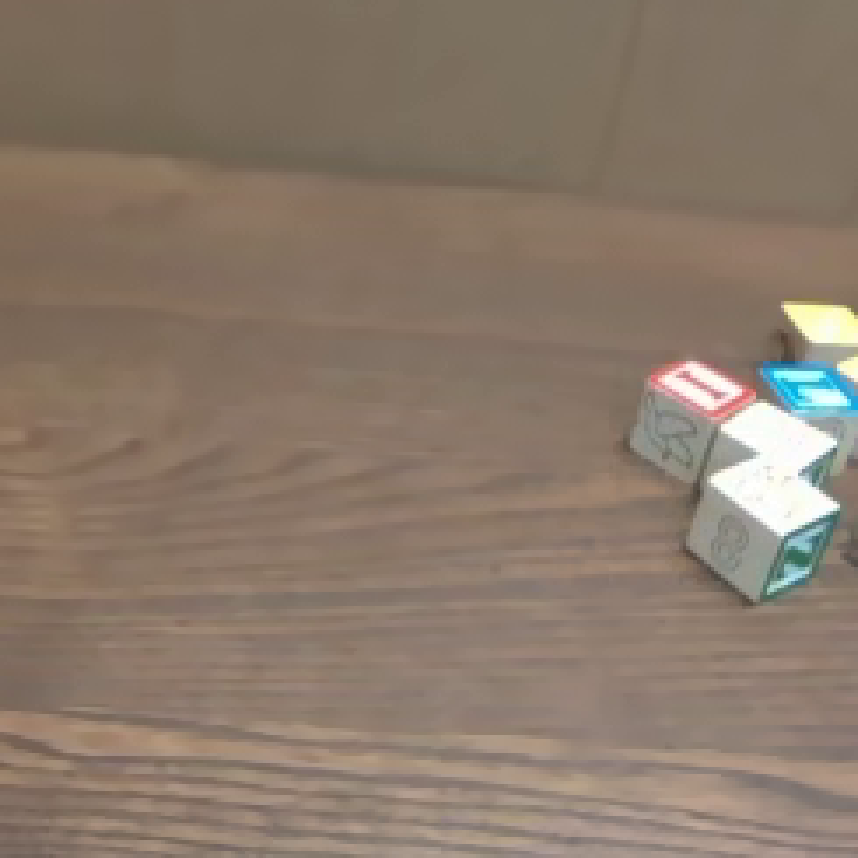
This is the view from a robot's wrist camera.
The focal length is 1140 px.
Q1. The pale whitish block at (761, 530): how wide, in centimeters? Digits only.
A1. 4.5

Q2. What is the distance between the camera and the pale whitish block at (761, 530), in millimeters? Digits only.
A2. 348

